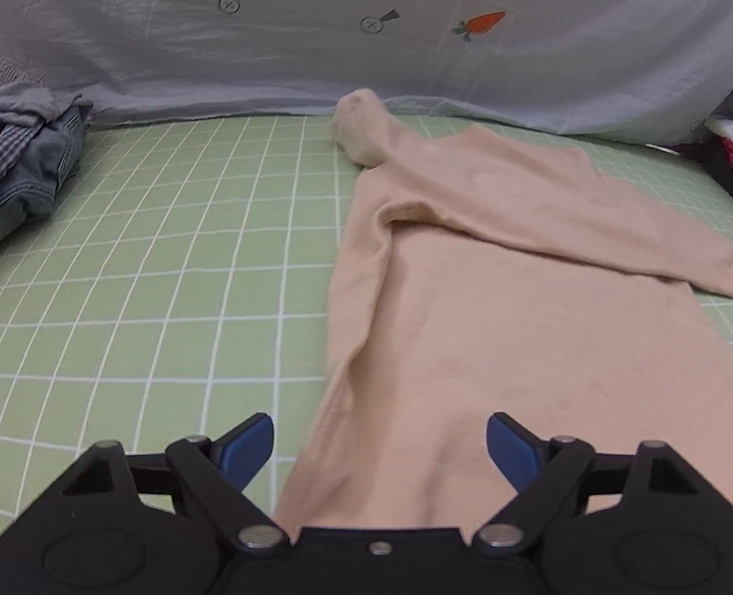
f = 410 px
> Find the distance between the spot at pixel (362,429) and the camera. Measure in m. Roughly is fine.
About 0.19 m.
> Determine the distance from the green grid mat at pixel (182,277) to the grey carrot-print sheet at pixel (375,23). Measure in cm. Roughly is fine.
About 39 cm.
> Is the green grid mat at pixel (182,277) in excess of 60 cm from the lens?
No.
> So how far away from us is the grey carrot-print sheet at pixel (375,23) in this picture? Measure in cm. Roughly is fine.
About 44 cm.
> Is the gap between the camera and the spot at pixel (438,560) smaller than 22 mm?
No.
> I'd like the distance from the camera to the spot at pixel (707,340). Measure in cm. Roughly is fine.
About 25 cm.
